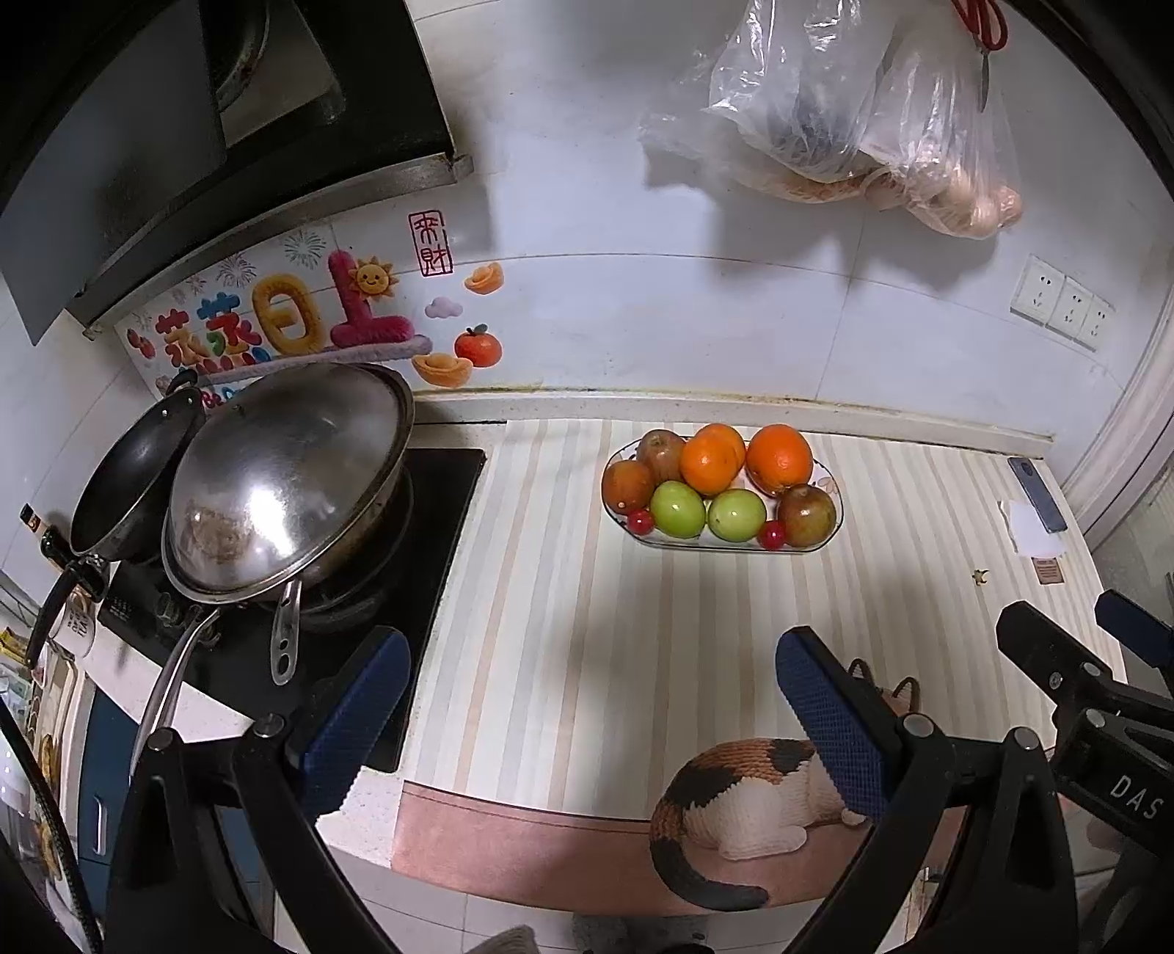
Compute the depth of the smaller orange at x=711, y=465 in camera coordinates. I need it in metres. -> 0.430
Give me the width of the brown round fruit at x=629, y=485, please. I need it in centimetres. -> 5.4
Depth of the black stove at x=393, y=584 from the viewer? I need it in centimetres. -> 45.1
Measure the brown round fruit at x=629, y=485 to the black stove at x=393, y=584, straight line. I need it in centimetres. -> 27.5
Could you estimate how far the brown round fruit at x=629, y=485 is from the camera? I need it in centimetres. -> 44.7
